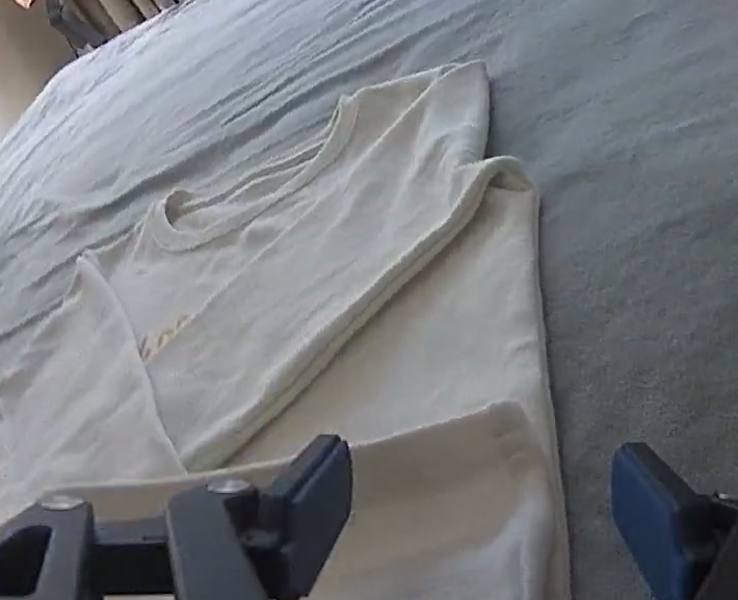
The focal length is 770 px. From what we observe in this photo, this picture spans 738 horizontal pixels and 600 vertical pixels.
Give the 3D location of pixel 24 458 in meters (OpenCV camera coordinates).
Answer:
(-0.168, 0.076, 0.342)

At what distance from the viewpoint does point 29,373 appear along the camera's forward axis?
44.4cm

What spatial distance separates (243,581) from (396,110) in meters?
0.373

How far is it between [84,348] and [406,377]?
0.249m

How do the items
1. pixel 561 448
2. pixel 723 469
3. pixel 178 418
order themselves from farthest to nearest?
1. pixel 178 418
2. pixel 561 448
3. pixel 723 469

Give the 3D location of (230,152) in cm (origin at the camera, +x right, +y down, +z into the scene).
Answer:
(-10.3, -10.7, 55.5)

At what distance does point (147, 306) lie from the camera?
42.3 cm

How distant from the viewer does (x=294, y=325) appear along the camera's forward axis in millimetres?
304

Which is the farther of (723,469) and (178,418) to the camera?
(178,418)

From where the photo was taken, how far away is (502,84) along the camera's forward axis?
1.253 ft

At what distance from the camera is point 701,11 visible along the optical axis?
12.58 inches

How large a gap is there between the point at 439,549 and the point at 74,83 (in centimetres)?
167.8

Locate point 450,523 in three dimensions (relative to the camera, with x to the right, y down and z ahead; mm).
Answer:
(18, 53, 178)

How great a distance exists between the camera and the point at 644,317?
20.6 cm

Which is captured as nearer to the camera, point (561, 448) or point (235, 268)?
point (561, 448)

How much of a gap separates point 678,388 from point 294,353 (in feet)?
0.466

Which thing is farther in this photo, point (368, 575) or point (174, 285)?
point (174, 285)

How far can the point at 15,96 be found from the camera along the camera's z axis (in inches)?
96.16

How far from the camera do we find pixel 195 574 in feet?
0.258

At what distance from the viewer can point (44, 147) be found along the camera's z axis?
1226 millimetres

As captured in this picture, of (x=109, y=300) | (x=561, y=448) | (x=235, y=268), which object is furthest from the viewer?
(x=109, y=300)

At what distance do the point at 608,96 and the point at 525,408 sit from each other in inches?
6.78

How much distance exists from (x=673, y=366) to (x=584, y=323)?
0.037 meters
